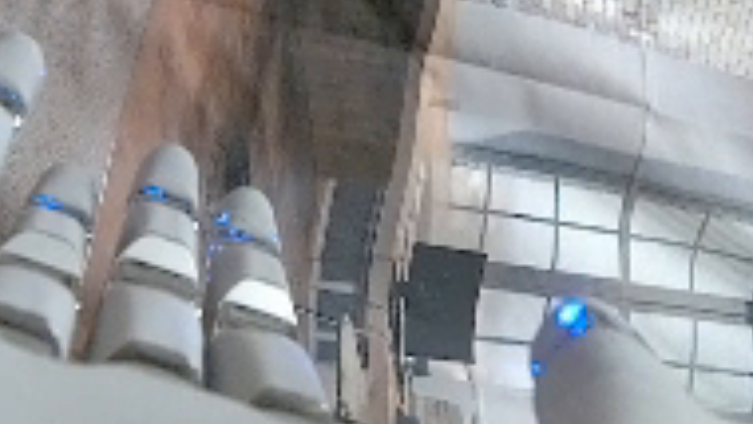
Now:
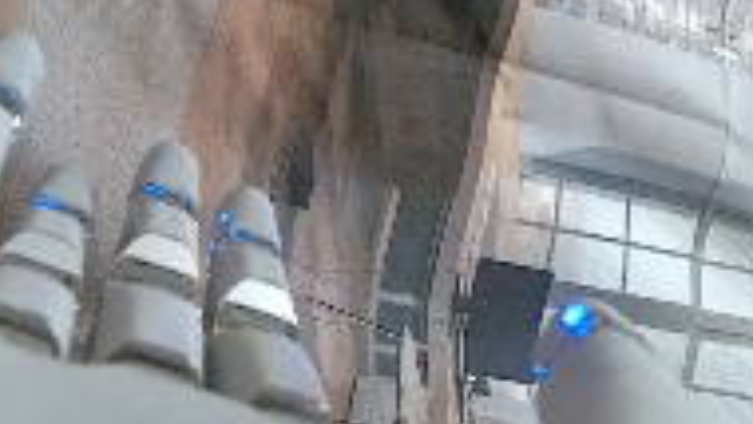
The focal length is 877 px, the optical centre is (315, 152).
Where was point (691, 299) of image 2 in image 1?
[620, 273]
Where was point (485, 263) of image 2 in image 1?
[420, 248]
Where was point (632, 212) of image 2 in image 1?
[560, 192]
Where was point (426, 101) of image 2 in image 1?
[355, 93]
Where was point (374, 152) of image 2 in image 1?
[308, 145]
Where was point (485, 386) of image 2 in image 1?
[425, 367]
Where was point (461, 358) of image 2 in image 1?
[401, 341]
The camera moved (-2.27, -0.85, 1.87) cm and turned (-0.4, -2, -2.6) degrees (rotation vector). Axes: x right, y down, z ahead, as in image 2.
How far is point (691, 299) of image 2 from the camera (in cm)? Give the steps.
In image 1: (620, 273)
Lens distortion: small, but non-square pixels can throw off triangulation
Depth by eye ~ 64.0 cm
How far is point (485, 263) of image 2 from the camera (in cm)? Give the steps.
In image 1: (420, 248)
Lens distortion: small, but non-square pixels can throw off triangulation
Depth by eye ~ 60.4 cm
